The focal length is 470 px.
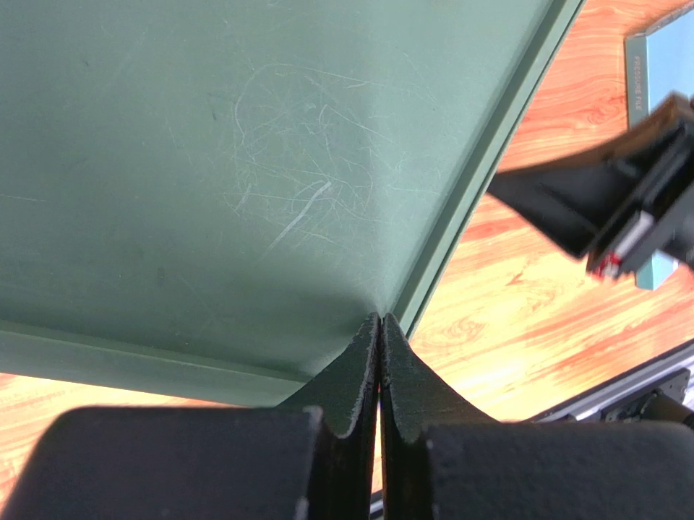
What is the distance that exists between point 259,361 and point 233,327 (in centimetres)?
1.4

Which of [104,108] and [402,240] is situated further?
[402,240]

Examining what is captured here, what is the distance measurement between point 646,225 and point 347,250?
18.8 cm

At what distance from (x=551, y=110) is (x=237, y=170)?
15.25 inches

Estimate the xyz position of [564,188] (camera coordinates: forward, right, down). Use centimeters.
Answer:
(27.5, 13.1, -4.3)

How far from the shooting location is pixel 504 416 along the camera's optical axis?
21.60 inches

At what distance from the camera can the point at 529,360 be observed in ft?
1.752

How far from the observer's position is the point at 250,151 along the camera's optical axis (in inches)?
5.09

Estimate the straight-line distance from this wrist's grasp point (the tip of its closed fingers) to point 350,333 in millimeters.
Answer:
10

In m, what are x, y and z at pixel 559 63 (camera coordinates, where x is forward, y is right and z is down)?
(0.412, 0.193, -0.178)

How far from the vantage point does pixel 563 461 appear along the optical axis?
3.1 centimetres

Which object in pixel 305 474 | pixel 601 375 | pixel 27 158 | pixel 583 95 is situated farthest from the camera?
pixel 601 375

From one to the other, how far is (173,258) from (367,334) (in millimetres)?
56

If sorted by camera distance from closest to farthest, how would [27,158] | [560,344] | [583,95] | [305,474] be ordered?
[305,474], [27,158], [583,95], [560,344]

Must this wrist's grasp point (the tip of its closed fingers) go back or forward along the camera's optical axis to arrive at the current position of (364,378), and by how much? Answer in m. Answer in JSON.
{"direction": "back", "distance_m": 0.053}

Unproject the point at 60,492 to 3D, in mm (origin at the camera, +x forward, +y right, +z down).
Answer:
(32, -19, 15)

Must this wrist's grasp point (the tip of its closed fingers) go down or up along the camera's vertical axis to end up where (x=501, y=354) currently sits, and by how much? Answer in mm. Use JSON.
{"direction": "down", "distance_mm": 84}

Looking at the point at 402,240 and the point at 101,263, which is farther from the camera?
the point at 402,240

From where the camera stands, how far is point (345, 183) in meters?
0.140

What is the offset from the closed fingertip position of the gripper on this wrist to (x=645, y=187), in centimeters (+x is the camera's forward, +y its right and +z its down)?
(9.1, 15.0, -5.9)

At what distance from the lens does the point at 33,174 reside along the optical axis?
0.114 metres

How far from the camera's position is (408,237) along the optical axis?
0.151m

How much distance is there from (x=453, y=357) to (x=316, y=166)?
15.08 inches

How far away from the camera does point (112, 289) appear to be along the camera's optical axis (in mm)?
125

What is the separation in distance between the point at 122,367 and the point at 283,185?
6.4 cm

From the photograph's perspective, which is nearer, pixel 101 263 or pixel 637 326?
pixel 101 263

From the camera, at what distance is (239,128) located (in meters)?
0.127
